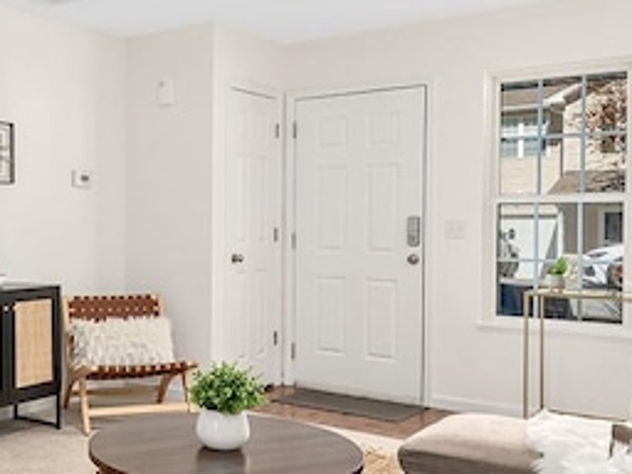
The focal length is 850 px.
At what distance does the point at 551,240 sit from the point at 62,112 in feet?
9.95

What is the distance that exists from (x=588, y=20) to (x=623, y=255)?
1.33 metres

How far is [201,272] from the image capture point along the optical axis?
5255 millimetres

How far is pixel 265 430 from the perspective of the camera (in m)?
2.76

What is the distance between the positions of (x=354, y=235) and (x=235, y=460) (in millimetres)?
3526

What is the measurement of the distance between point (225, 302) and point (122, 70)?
1.69 m

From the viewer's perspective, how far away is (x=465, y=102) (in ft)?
18.0

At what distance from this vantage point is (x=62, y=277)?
5137 mm

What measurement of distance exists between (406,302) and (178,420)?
10.0ft

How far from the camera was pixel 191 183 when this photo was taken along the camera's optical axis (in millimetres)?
5296

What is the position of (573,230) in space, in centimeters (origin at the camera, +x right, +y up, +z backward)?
(144, 4, -540)

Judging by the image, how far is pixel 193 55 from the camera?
5292mm

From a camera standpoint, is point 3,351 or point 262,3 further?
point 262,3

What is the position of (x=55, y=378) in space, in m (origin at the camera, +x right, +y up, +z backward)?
(-1.43, -0.79, -4.52)

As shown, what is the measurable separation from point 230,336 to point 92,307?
98 centimetres

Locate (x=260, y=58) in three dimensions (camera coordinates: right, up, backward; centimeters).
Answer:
(-39, 120, -576)

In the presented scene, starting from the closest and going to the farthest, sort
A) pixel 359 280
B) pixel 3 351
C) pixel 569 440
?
pixel 569 440 < pixel 3 351 < pixel 359 280

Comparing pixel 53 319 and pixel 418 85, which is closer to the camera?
pixel 53 319

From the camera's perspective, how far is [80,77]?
206 inches

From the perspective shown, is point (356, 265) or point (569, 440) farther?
point (356, 265)

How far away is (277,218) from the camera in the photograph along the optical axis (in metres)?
6.02

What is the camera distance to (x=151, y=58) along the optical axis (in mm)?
5456

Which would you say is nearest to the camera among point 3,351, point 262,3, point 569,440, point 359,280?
point 569,440
